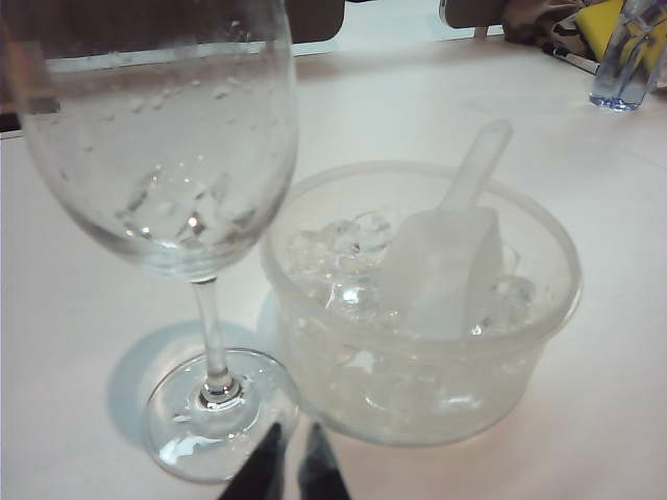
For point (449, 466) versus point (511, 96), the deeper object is point (511, 96).
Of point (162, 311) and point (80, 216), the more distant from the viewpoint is point (162, 311).
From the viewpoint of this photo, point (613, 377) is 262mm away.
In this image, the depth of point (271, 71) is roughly 137mm.
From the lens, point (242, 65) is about 133mm away.
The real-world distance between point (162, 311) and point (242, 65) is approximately 195mm.
